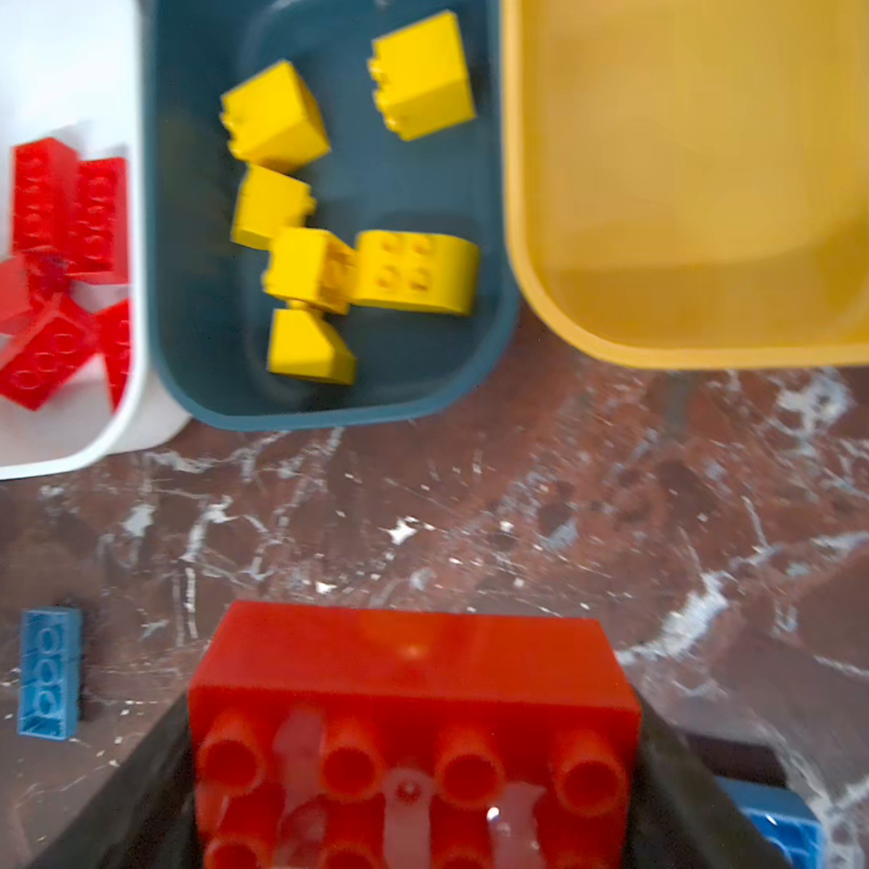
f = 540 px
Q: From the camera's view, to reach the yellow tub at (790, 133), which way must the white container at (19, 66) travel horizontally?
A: Right
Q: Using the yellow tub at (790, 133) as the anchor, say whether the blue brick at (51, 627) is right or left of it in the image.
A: Left
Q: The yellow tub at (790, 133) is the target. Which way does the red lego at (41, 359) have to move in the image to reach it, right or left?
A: Right
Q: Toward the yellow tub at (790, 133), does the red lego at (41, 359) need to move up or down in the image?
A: Up
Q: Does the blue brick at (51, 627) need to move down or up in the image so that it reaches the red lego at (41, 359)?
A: Up
